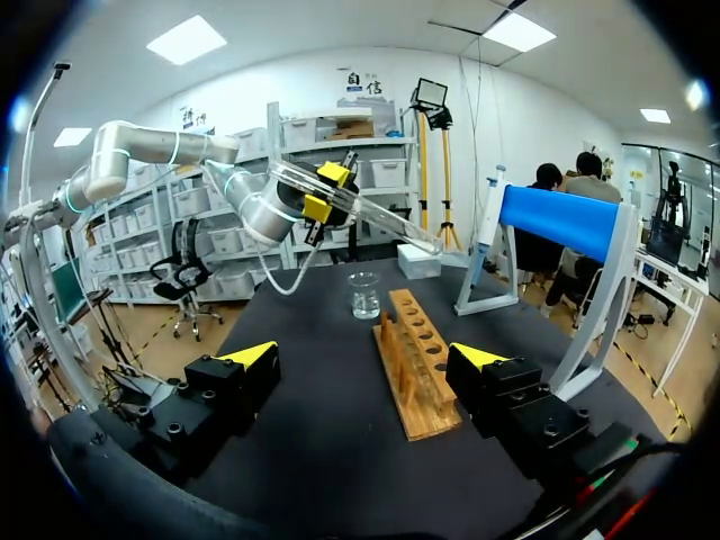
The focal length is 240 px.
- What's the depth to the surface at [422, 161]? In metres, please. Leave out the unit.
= 1.70
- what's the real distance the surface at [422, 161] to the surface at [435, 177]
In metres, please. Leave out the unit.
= 0.68
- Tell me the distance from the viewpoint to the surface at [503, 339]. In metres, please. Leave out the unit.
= 0.37
